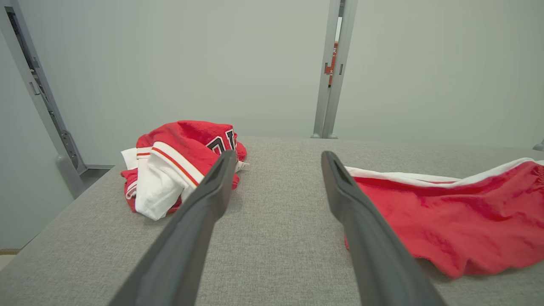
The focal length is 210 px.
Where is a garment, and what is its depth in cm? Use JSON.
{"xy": [171, 160], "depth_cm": 25.2}
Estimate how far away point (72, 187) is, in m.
0.639
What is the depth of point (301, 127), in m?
0.795
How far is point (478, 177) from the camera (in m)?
0.269
